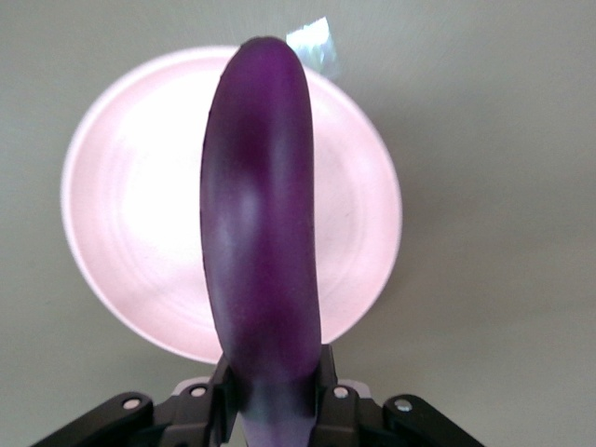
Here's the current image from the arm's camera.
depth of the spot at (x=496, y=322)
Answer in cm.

The camera is 27.3 cm from the spot at (x=496, y=322).

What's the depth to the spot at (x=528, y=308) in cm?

It's roughly 26.9 cm from the lens.

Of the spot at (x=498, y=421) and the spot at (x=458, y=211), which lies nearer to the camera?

The spot at (x=458, y=211) is the nearer one.

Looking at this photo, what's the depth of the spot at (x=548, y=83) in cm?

Maybe 21.4 cm.

